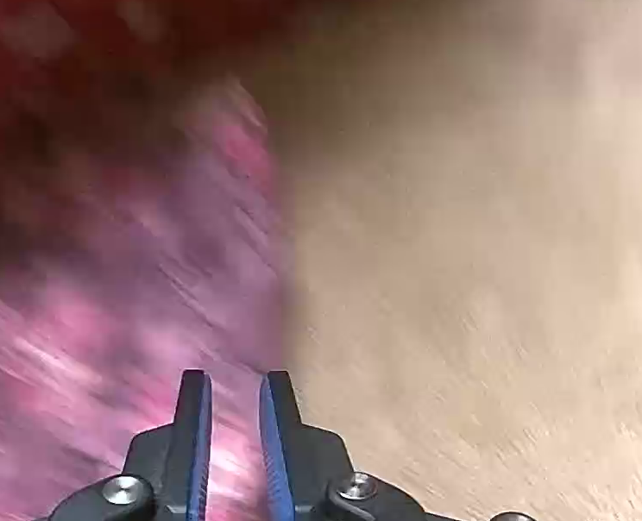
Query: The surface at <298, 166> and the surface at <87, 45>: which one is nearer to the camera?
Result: The surface at <298, 166>
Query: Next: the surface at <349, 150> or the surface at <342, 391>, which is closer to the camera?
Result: The surface at <342, 391>
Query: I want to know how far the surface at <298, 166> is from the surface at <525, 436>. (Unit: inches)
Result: 5.3 inches
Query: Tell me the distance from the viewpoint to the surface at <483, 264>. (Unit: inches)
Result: 6.4 inches
